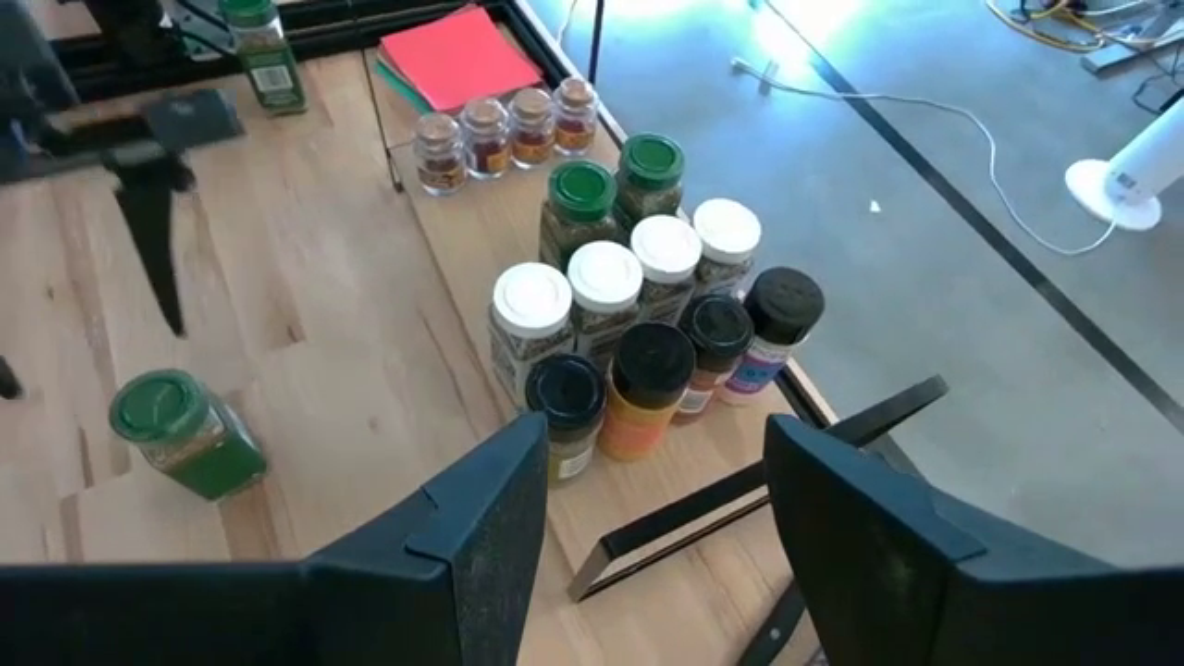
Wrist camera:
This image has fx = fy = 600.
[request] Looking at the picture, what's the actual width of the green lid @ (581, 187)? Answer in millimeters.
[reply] about 42 millimeters
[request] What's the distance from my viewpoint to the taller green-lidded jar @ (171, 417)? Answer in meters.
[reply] about 0.324 meters
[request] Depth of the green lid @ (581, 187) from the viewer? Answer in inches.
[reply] about 15.2 inches
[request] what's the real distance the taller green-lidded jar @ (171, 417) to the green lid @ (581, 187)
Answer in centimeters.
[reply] about 27.0 centimeters
